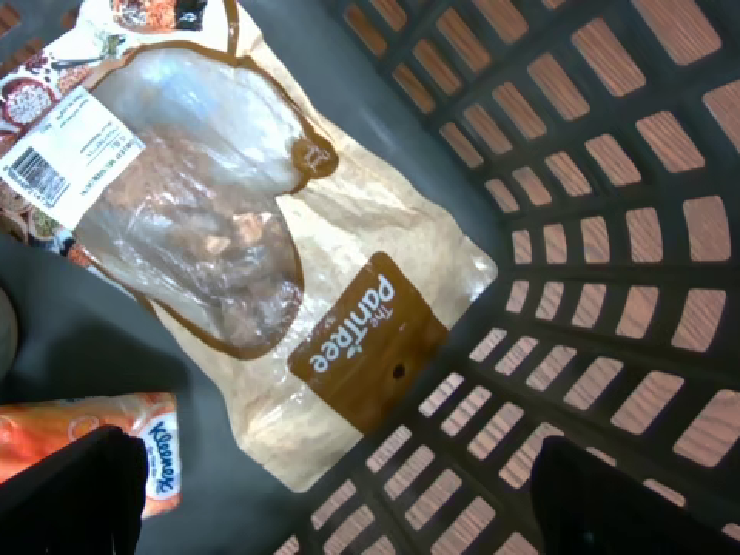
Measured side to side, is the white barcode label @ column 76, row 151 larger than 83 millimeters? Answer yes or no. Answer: No
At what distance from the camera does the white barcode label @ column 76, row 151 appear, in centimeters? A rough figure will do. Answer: It's 20 centimeters away.
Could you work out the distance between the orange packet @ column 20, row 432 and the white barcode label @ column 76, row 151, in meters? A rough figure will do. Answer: 0.11 meters
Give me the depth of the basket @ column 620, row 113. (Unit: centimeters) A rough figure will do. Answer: Approximately 16 centimeters.
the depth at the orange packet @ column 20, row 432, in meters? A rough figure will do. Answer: I'd estimate 0.18 meters.
